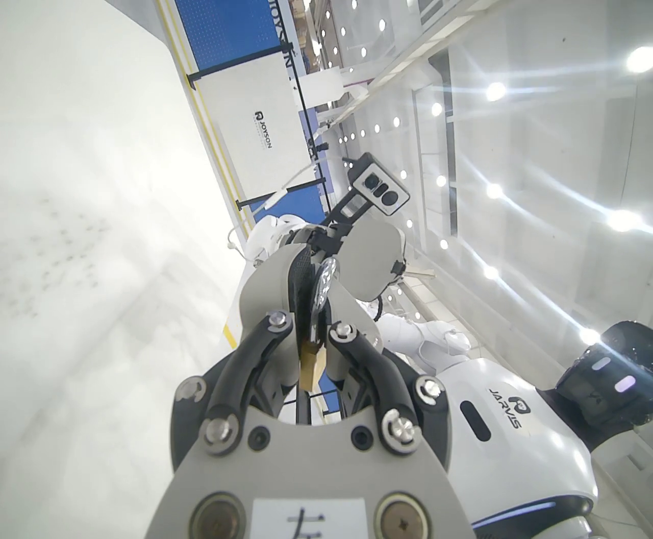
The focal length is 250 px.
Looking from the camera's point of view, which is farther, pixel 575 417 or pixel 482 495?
pixel 575 417

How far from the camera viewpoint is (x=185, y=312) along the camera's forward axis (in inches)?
15.57

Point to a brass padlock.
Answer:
(310, 366)

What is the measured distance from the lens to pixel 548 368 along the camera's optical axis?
6.963 meters

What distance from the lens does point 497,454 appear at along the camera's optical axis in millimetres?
355

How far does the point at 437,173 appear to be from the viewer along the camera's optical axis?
8846 mm

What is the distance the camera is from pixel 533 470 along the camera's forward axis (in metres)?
0.334

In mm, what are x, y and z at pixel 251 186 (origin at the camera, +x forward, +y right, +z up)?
(2999, -817, 1035)

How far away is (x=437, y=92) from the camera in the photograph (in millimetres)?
7709

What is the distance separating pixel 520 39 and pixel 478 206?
14.642 feet

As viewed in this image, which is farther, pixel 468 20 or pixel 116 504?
pixel 468 20

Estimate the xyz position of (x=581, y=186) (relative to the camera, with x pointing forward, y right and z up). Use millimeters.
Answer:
(5322, 6331, 1999)

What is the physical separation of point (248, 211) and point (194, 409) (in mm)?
3284

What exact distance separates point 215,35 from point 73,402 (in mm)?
3350

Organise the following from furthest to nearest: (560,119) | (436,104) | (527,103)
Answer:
(436,104) > (527,103) > (560,119)

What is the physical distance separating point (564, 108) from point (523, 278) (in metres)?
4.681

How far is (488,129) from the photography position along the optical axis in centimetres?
680.4

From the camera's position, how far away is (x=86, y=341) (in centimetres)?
21.5
